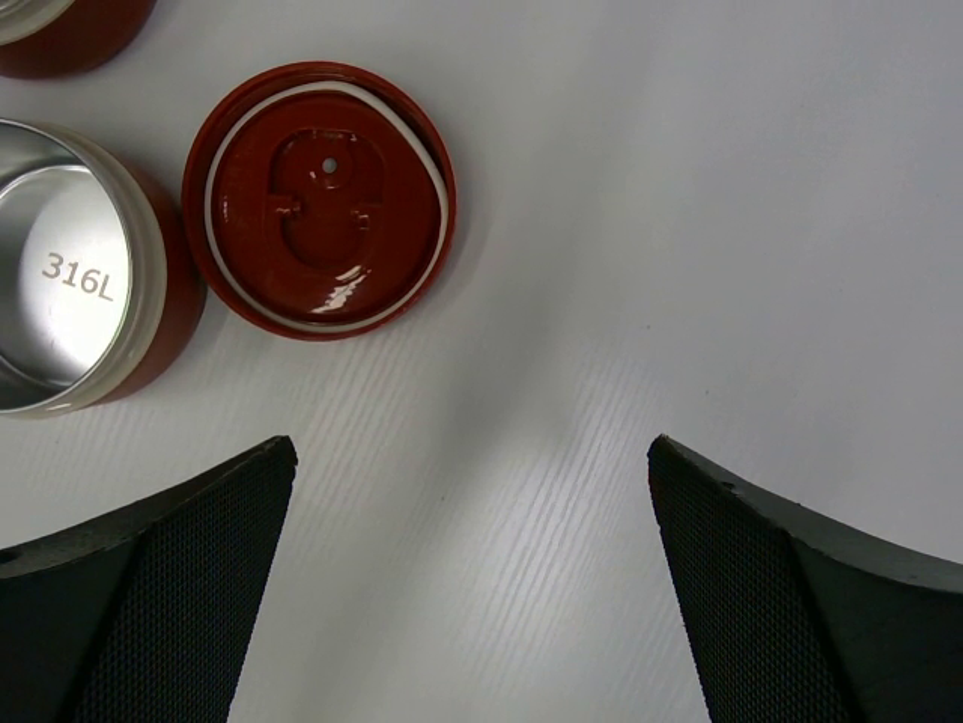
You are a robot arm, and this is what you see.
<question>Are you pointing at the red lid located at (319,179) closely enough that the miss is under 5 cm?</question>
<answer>Nope</answer>
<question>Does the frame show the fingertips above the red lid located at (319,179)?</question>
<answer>Nope</answer>
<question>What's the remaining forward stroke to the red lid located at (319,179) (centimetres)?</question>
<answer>14.6 cm</answer>
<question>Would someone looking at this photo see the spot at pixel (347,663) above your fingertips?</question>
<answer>Nope</answer>
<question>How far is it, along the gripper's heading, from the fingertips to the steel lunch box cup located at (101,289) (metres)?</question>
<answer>0.113 m</answer>
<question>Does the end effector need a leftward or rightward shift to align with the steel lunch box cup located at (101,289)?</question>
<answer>Left</answer>
